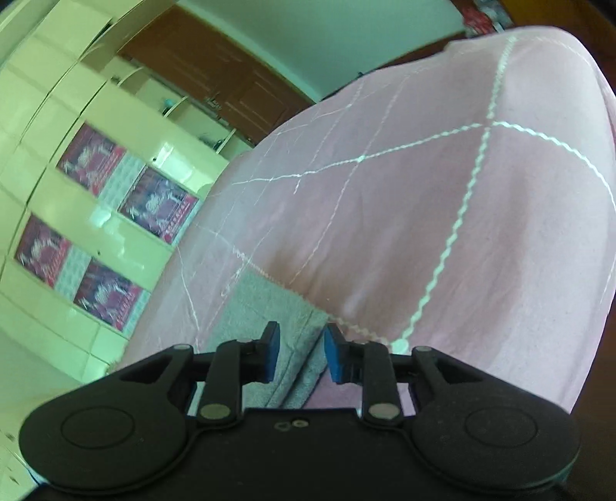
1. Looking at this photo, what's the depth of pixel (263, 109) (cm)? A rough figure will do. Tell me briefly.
234 cm from the camera.
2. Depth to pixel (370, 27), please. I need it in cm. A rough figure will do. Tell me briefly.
About 147 cm.
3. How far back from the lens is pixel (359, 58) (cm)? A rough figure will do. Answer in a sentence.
Pixel (359, 58) sits about 183 cm away.
